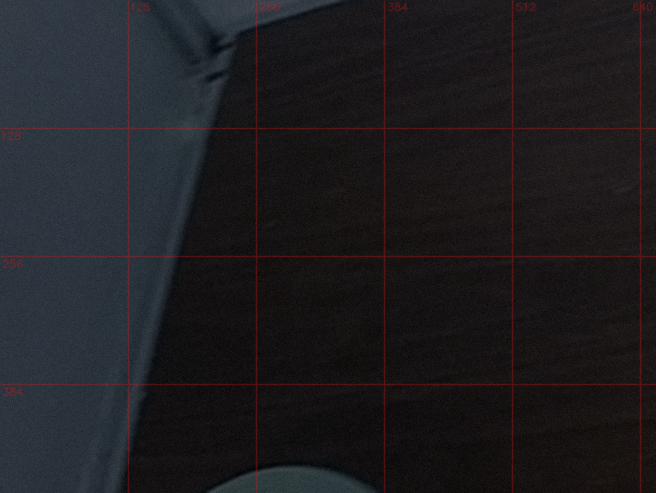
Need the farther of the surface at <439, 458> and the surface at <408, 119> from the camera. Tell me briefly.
The surface at <408, 119> is the more distant one.
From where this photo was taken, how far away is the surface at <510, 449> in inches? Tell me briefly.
11.4 inches.
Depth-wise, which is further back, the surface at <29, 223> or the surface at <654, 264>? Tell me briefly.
The surface at <29, 223>, I'd say.
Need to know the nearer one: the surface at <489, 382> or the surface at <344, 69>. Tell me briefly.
That would be the surface at <489, 382>.
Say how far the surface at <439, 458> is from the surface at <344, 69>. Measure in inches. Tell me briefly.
I get 9.7 inches.
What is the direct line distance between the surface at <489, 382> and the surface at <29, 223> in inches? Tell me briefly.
roughly 9.7 inches
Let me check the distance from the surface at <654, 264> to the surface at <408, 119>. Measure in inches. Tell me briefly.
The distance is about 6.2 inches.
